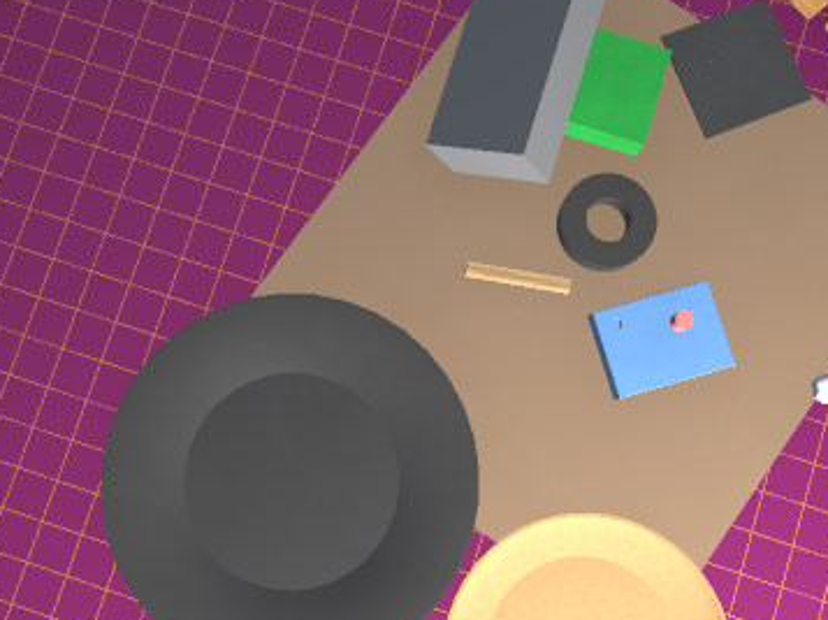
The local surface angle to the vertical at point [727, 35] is 90 degrees.
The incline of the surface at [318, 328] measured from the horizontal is 11 degrees.
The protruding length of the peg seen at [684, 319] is 1.4 cm.
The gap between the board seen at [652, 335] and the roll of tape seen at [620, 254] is 2.6 cm.
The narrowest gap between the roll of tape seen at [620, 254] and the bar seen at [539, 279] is 1.5 cm.
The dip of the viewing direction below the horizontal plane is 81 degrees.
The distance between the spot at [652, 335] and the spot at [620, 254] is 6.1 cm.
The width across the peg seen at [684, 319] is 1.3 cm.
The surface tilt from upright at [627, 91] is 90 degrees.
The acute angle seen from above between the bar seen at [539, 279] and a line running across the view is 10 degrees.
